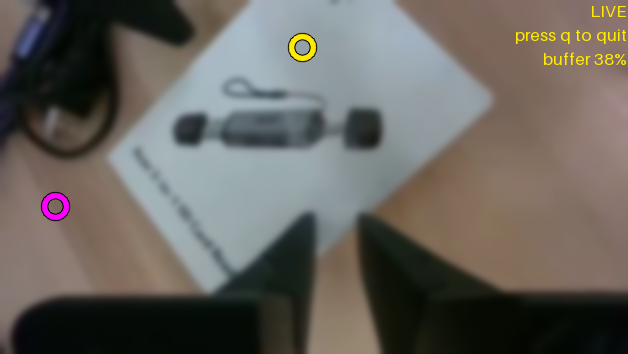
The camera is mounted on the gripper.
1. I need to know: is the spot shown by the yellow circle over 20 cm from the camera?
no
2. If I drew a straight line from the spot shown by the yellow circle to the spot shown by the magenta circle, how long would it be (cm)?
Around 14.1 cm, point to point.
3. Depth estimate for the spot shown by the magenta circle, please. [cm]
The camera is 15.3 cm from the spot shown by the magenta circle.
